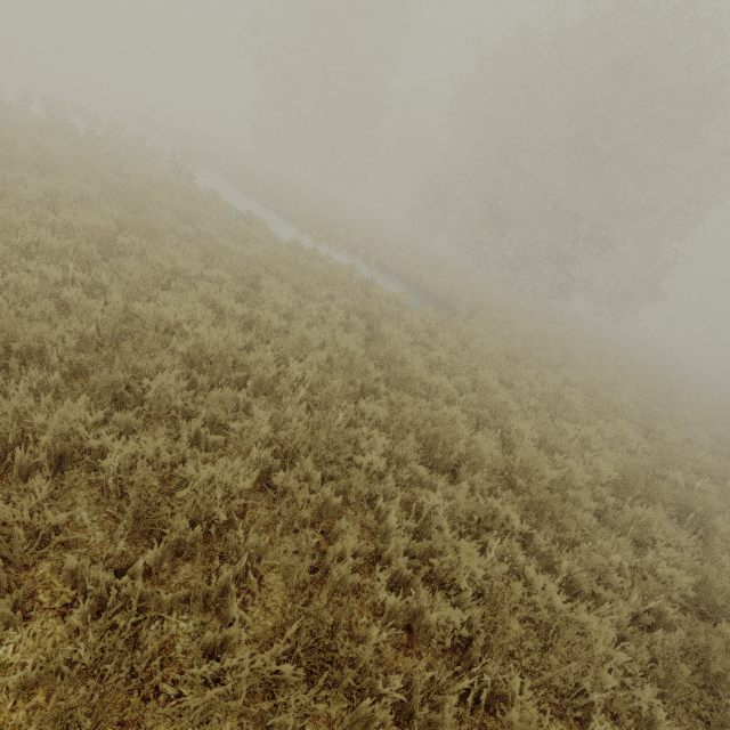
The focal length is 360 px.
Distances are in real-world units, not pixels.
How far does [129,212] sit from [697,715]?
40.9ft

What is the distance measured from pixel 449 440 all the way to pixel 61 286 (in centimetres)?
615

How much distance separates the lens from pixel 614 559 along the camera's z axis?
15.2ft

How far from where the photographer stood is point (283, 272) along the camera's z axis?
9.17 metres

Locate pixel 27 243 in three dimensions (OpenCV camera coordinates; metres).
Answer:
(-5.32, -1.92, 5.76)

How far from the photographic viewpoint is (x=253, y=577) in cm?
284

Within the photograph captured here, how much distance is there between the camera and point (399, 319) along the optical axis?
9836 millimetres

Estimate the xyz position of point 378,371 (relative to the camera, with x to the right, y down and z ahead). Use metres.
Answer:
(0.22, 0.11, 6.23)

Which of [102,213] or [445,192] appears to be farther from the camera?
[445,192]

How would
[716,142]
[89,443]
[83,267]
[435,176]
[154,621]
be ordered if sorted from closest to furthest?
1. [154,621]
2. [89,443]
3. [83,267]
4. [716,142]
5. [435,176]

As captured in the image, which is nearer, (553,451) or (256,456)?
(256,456)

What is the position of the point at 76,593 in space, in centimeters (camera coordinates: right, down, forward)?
(-199, 158, 252)

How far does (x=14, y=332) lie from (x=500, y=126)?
28271 millimetres

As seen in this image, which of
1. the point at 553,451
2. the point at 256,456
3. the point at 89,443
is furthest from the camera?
the point at 553,451

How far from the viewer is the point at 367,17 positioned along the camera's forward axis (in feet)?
98.5

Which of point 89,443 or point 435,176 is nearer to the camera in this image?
point 89,443

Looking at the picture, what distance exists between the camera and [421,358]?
7.58 metres

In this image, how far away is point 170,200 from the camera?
1105cm

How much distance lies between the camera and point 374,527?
156 inches

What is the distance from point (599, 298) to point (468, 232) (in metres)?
11.7

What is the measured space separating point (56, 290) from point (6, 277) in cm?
57
